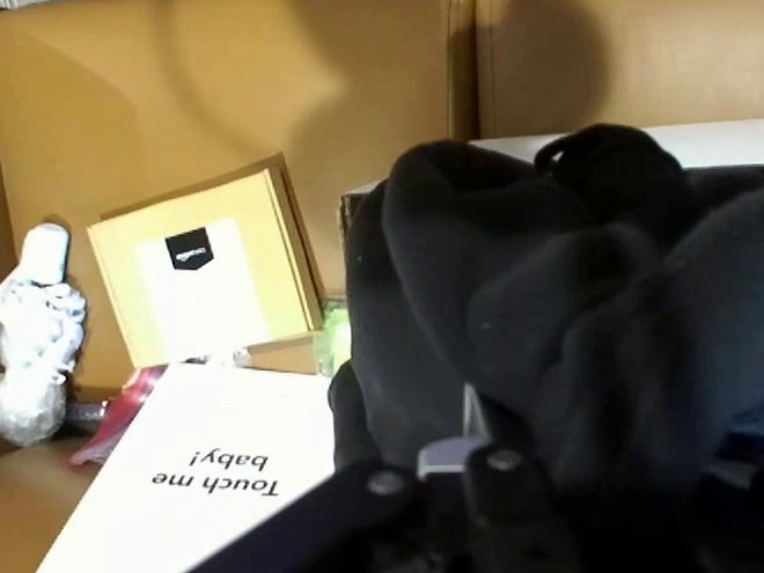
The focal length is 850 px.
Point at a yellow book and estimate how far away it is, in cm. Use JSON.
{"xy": [201, 255], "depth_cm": 87.1}
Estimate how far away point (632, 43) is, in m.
0.738
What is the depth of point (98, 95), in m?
0.913
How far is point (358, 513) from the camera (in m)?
0.115
